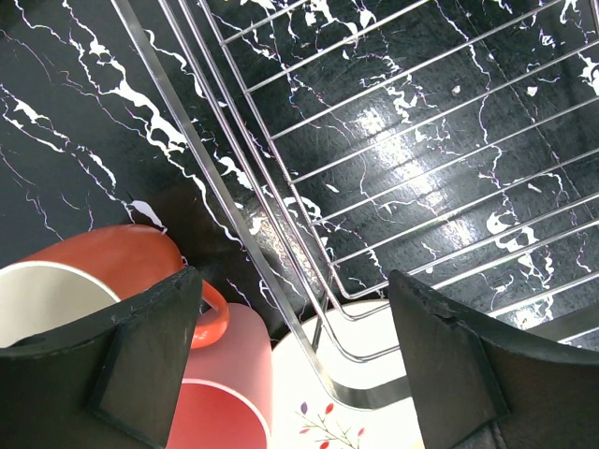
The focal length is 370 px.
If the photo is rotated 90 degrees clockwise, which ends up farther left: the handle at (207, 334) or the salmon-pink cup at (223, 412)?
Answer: The salmon-pink cup.
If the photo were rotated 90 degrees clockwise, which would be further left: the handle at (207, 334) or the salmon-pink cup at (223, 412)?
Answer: The salmon-pink cup.
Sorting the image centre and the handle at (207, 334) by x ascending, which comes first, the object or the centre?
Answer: The object.
